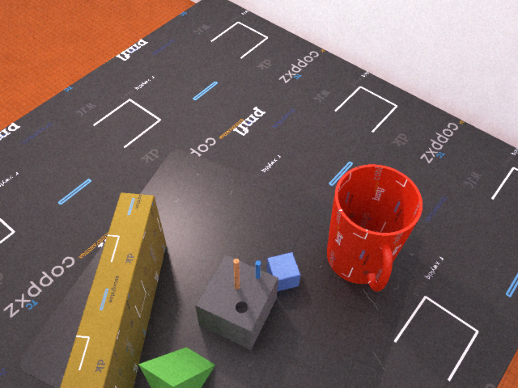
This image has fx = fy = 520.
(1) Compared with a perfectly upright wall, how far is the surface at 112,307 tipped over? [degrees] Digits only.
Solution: 90
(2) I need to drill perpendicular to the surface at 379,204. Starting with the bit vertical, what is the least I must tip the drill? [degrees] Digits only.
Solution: 87
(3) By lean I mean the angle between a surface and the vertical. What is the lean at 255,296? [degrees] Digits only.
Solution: 90
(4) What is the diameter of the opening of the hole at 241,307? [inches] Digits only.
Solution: 0.6
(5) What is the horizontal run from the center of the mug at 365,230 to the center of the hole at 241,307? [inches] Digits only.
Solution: 7.2
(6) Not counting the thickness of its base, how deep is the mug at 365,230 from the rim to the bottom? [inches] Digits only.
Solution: 4.9
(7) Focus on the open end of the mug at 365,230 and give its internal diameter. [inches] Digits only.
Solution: 3.6
